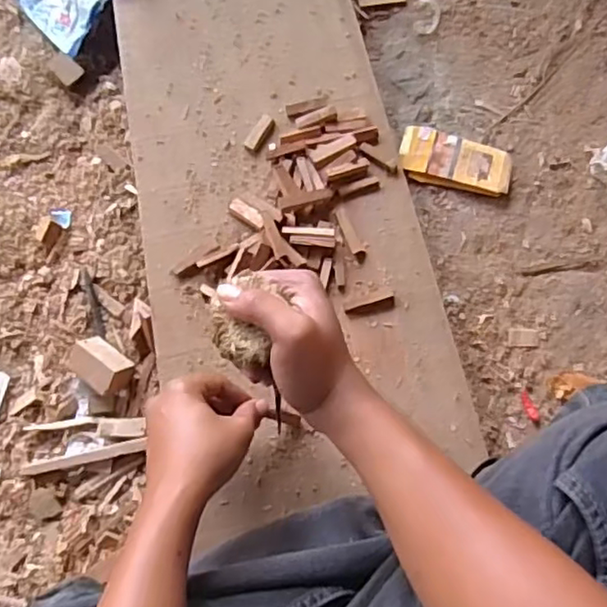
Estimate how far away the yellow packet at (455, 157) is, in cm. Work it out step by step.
Edges: (398, 148), (512, 172)
True size ≈ 12.9 cm
Size in the image = √((512 - 398)² + (172 - 148)²) = 116 px
Focal length ≈ 630 px
Distance from the camera = focal length · true size / size in the image = 630 · 12.9 / 116 = 70.1 cm
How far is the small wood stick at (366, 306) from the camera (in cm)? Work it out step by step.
Edges: (343, 310), (395, 299)
True size ≈ 5.1 cm
Size in the image = √((395 - 343)² + (310 - 299)²) = 53 px
Distance from the camera = focal length · true size / size in the image = 630 · 5.1 / 53 = 60.6 cm
